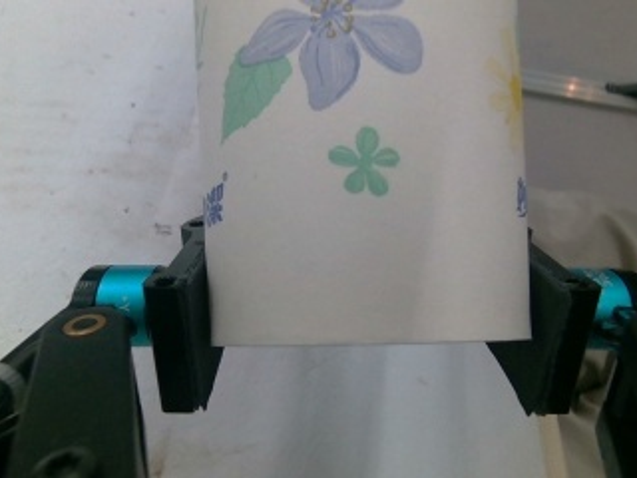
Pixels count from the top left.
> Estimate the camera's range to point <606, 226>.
About 357 millimeters
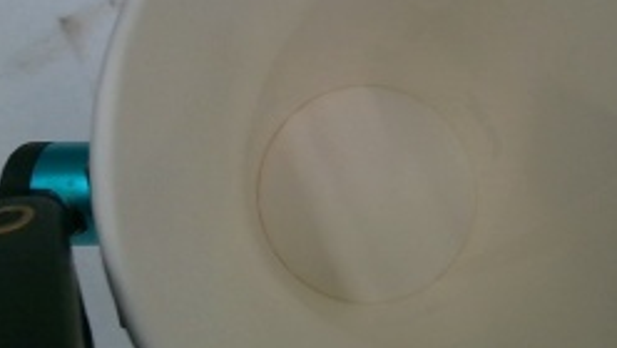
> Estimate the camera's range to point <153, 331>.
About 67 millimeters
